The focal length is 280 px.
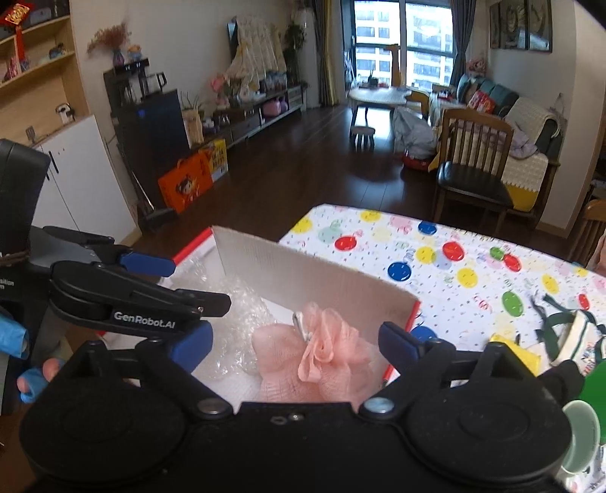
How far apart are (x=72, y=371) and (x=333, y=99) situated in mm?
4825

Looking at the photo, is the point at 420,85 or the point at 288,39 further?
the point at 420,85

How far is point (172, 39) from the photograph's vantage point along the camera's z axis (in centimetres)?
175.9

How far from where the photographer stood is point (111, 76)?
1375 millimetres

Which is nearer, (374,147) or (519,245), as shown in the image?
(519,245)

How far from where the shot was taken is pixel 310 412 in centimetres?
5.9

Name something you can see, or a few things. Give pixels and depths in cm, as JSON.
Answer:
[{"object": "cardboard box", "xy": [318, 277], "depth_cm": 32.0}]

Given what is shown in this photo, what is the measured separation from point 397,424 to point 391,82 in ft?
15.420

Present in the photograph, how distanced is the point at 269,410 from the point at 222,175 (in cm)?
254.1

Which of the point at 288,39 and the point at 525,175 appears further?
the point at 288,39

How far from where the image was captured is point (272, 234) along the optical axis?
1.701 m

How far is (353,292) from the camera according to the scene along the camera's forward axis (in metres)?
0.303

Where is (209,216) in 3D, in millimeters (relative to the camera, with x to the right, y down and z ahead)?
(-618, -298, 1913)

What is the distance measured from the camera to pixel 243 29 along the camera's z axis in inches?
94.82

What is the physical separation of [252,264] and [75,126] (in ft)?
5.271

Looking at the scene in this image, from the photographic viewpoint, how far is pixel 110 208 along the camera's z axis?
1525 mm

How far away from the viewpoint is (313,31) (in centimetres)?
327.1

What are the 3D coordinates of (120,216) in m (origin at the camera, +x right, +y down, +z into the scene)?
(-1.180, -0.283, 1.615)
